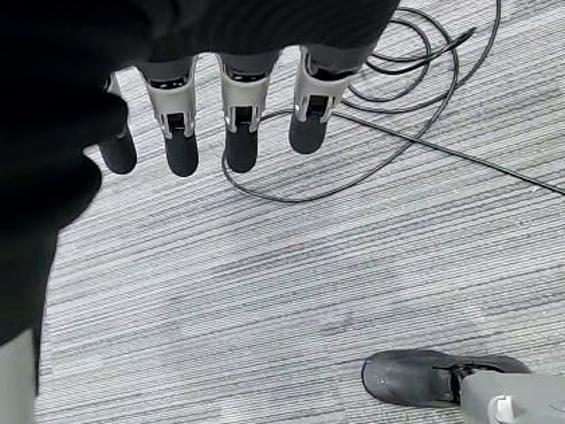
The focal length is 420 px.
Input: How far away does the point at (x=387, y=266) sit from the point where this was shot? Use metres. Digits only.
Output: 0.625
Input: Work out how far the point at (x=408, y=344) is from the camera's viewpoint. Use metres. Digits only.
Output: 0.612
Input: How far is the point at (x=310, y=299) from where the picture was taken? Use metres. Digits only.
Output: 0.641
